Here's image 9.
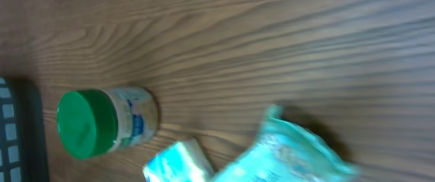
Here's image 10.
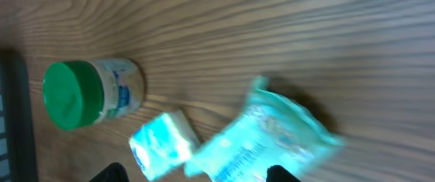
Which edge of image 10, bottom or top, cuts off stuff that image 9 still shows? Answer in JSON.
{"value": "top"}
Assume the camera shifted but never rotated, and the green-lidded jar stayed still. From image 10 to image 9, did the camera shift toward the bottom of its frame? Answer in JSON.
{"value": "no"}
